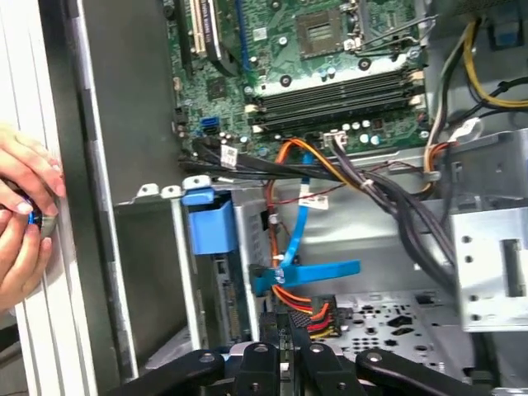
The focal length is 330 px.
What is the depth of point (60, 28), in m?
0.195
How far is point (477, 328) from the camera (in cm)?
16.4
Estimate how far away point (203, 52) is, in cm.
32.8
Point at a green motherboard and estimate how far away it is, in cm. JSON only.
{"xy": [285, 69], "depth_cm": 32.0}
